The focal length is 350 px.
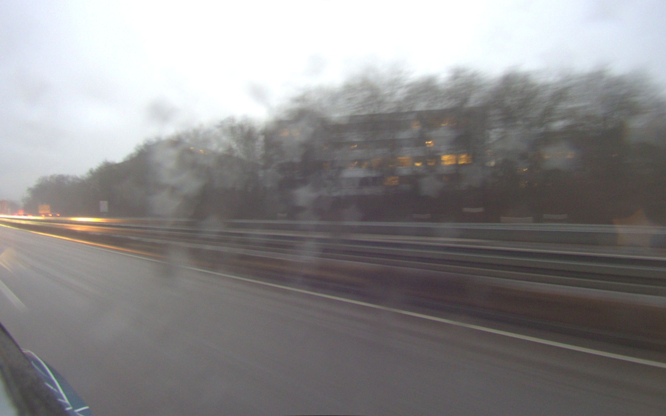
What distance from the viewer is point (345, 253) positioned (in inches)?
280

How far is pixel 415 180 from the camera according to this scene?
29.3 m

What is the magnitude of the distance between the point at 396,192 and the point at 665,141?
2293 centimetres

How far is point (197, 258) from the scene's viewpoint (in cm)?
1074

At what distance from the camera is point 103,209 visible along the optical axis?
65.2 meters

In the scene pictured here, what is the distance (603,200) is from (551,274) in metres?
26.4

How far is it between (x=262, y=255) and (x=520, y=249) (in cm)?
725

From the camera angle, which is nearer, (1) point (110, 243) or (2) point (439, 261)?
(2) point (439, 261)

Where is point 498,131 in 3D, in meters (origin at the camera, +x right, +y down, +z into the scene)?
(12.17, -5.19, 24.67)

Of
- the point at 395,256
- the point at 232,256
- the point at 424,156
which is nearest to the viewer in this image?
the point at 395,256

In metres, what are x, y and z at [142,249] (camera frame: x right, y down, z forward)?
(-7.08, 1.60, 13.23)

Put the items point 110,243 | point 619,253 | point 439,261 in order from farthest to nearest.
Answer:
point 110,243
point 439,261
point 619,253

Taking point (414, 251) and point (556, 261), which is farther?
point (414, 251)

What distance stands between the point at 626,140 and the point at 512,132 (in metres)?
16.9

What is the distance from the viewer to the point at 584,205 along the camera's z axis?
2493cm

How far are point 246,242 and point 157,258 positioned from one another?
177 inches

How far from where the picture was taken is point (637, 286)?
4.16 metres

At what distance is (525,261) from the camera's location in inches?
195

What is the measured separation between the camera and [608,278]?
435 centimetres

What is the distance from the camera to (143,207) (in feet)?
197

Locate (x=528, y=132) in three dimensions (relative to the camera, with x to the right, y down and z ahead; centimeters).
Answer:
(1660, -597, 2866)

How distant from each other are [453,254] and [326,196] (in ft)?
102

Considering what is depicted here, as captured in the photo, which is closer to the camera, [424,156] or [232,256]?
[232,256]
